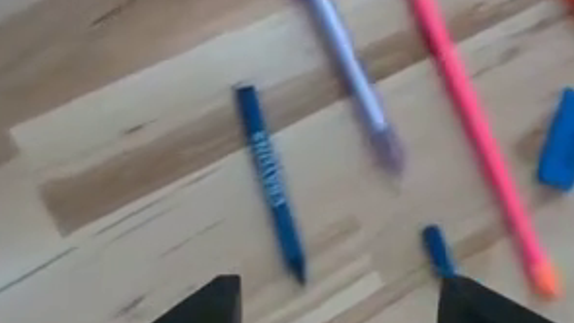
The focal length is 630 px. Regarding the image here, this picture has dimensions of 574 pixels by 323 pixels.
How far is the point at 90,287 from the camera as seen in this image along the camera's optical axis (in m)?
0.246

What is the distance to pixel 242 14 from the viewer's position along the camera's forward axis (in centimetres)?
25.9

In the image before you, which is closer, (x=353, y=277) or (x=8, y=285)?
(x=8, y=285)

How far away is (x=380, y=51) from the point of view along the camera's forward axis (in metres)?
0.284

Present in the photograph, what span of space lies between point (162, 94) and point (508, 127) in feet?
0.564

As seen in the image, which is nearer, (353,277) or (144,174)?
(144,174)

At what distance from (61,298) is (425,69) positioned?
18.6 centimetres

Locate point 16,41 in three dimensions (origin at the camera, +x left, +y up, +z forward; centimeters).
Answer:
(9.7, 4.3, 23.0)

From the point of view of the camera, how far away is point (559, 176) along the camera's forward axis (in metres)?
0.321

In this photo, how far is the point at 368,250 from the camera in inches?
11.42

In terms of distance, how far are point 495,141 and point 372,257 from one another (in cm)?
8.6

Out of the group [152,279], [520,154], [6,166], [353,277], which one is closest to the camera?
[6,166]

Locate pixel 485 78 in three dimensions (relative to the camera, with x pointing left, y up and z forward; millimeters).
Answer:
(-96, 40, 306)

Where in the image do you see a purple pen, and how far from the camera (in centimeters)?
(329, 18), 26.9 centimeters

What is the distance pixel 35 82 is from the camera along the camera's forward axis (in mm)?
233

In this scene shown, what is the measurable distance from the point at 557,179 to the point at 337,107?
128 millimetres

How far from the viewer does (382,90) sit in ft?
0.938

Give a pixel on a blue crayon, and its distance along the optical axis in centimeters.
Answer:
(273, 203), 26.8 centimeters

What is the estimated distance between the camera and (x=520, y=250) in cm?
32.3
